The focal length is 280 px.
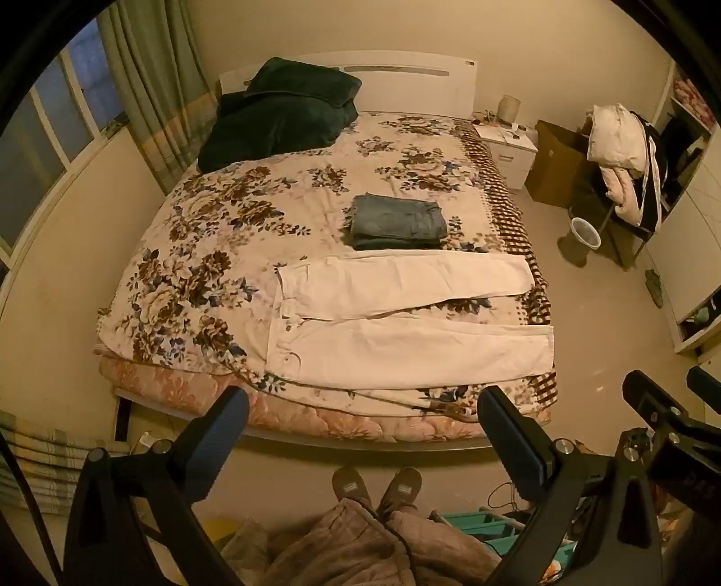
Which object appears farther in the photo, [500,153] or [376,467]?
[500,153]

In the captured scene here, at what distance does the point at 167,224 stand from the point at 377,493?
153.6cm

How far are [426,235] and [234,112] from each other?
1.613 metres

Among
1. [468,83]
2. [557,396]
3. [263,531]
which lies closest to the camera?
[557,396]

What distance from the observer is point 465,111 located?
4.915 feet

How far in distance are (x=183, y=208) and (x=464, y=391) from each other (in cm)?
142.3

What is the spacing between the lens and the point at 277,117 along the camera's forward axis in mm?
1188

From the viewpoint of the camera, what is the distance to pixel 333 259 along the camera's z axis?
0.890 meters

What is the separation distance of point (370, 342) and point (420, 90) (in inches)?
68.05

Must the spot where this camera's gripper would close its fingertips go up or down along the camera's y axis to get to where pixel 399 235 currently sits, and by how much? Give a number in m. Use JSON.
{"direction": "up", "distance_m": 0.258}

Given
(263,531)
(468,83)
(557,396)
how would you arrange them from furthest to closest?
(468,83), (263,531), (557,396)

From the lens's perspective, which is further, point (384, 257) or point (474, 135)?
point (474, 135)

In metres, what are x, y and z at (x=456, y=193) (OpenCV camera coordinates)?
(0.405, -0.478, 1.068)

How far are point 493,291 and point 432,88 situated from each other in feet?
5.039

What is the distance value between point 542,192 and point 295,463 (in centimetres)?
239.9

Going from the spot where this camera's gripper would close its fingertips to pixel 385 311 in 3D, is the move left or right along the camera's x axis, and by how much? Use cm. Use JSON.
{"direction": "right", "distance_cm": 7.0}

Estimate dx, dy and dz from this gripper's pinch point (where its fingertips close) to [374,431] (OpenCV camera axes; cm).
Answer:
(3.4, 30.4, 55.7)

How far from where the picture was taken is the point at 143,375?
738mm

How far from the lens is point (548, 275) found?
146.0 cm

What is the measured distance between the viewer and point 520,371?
0.710 m

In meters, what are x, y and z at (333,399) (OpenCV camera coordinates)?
(-0.077, 0.254, 0.717)

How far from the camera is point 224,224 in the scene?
1020 mm

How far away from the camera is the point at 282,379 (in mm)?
734

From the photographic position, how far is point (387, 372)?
28.93 inches

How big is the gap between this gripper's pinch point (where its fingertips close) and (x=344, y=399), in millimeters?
629

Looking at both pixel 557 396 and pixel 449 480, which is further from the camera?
pixel 449 480

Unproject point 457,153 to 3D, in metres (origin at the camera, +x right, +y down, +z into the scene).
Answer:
(0.507, -0.807, 1.248)
